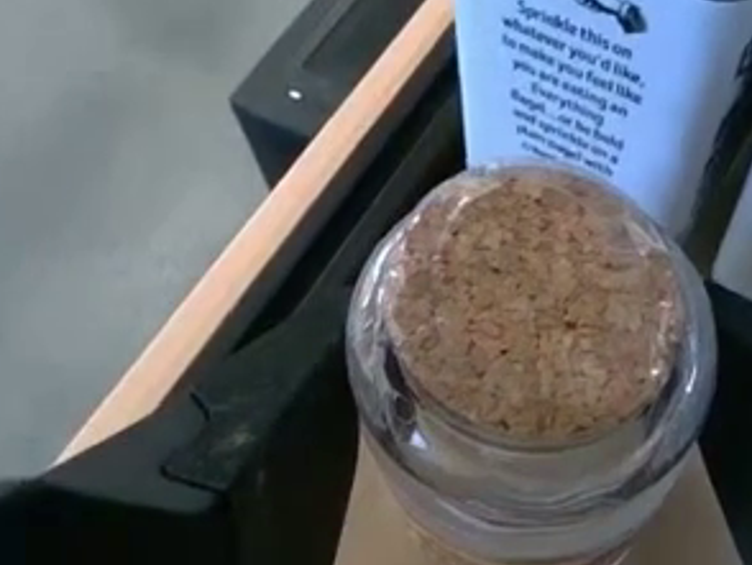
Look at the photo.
Input: Can I get the width of the cork-coloured lid near [528, 300], in millimetres? Reply in plain English.
Output: The estimated width of the cork-coloured lid near [528, 300] is 32mm.
Input: Tell me the distance from the camera to the cork-coloured lid near [528, 300]. (Unit: millimetres) Reply in plain English.
Output: The distance from the camera to the cork-coloured lid near [528, 300] comes out to 85mm.
